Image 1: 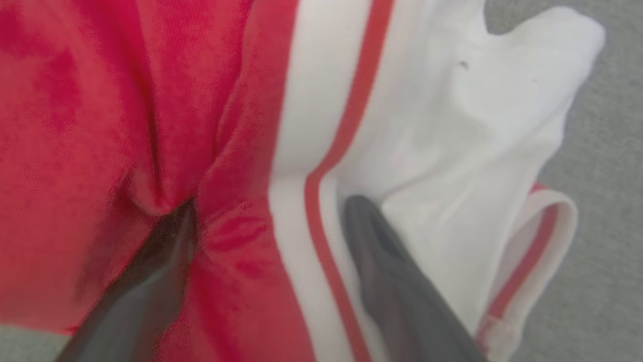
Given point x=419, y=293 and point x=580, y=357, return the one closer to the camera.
Point x=419, y=293.
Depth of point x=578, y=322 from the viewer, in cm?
~11.6 centimetres.
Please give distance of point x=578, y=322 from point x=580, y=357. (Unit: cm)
~1.0 centimetres.
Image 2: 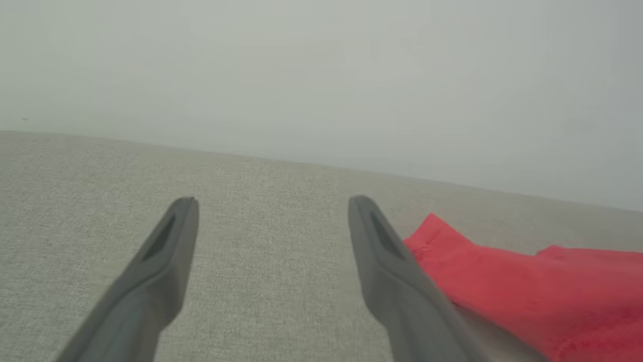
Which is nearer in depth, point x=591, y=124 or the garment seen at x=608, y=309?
The garment seen at x=608, y=309.
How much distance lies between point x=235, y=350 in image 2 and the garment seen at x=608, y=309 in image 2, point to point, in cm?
~22.7 centimetres.
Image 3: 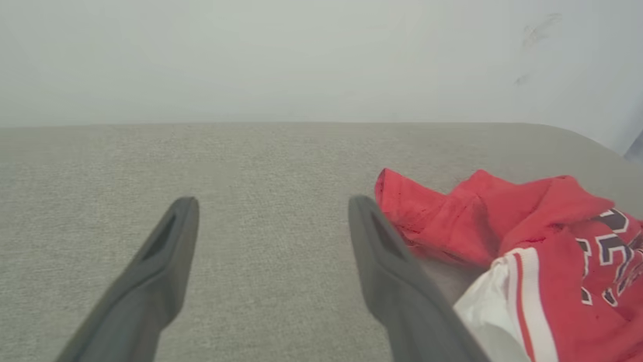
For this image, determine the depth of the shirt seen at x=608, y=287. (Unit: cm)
~26.8 centimetres.
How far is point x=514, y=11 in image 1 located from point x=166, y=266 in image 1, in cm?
~13.3 centimetres.
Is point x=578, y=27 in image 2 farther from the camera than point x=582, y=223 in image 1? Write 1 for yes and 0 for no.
1
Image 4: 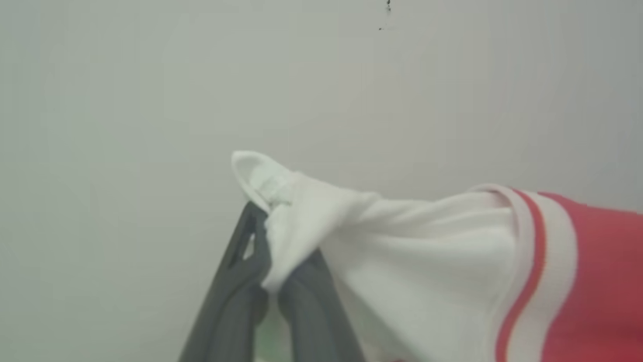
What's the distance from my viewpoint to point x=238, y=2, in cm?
~35.7 centimetres.
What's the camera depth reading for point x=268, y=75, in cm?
~36.7 centimetres.
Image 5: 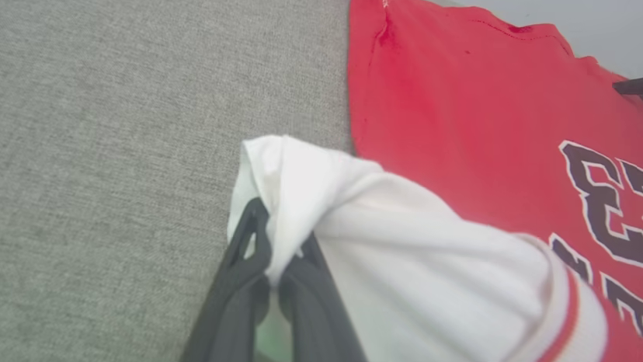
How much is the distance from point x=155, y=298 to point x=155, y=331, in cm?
~1.0 centimetres.
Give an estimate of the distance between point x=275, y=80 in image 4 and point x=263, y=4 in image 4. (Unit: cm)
~7.3 centimetres.
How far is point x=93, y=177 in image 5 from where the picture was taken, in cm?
~13.0 centimetres.
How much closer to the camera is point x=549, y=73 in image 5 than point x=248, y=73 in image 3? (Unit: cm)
26.2 centimetres.
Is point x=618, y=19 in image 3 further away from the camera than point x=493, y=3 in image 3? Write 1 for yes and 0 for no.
1
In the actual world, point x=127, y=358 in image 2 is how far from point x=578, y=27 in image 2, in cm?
~72.1 centimetres.
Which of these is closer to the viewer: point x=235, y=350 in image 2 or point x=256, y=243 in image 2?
Point x=235, y=350 in image 2.
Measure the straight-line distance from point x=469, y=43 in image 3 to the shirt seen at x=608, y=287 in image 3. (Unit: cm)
~53.8 centimetres.
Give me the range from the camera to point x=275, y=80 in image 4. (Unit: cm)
~36.9 centimetres.
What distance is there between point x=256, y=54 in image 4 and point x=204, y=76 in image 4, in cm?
~5.4 centimetres.
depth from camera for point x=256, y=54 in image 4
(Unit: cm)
~36.3 centimetres.
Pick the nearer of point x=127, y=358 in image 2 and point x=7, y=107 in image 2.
Point x=127, y=358 in image 2.
